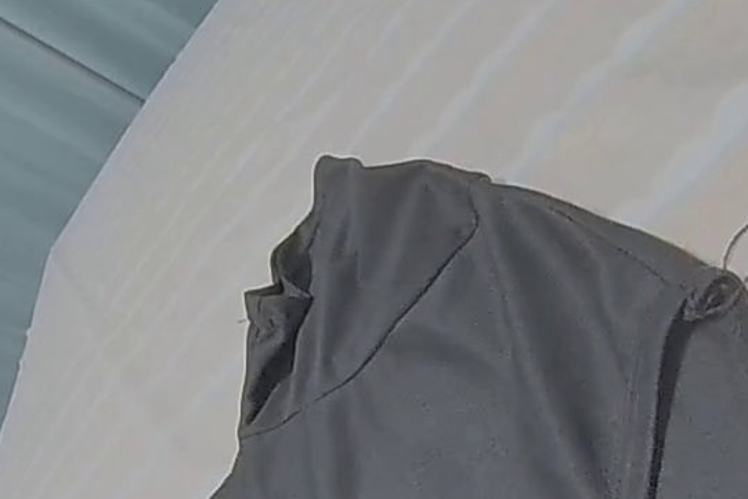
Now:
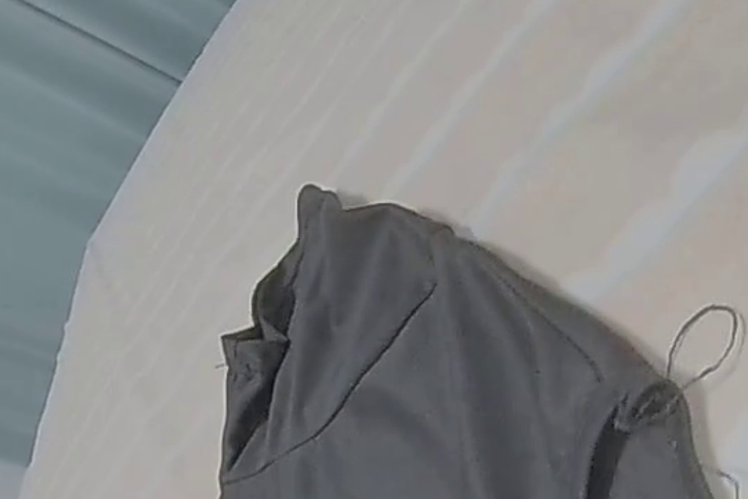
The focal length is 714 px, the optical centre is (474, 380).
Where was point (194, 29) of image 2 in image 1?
[162, 45]
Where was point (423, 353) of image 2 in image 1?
[468, 287]
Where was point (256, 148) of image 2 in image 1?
[252, 136]
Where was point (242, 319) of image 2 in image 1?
[261, 279]
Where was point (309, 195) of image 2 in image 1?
[326, 164]
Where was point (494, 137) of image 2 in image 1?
[525, 100]
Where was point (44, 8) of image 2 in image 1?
[17, 14]
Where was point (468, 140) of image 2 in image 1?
[496, 105]
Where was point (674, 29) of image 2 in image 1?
[700, 0]
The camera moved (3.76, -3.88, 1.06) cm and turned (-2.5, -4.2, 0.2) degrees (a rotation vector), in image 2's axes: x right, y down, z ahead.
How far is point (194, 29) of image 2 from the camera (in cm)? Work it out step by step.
In image 1: (162, 45)
Lens distortion: too large to triangulate
Depth ≈ 141.5 cm
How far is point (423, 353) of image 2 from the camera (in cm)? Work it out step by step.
In image 1: (468, 287)
Lens distortion: small
Corrected for the turn = (468, 287) rotated by (2.5, 4.2, -0.2) degrees = (520, 255)
Parallax in y = 255 − 353 = -98 px
Pixels from centre = 255 − 380 = -125 px
Depth = (focal length × move down − pixels from centre × move ahead) / parallax = (714 × (-3.88) − (-125) × 1.06) / (-98) = (-2770.32 − (-132.5)) / (-98) = -2637.82 / (-98) = 26.9 cm
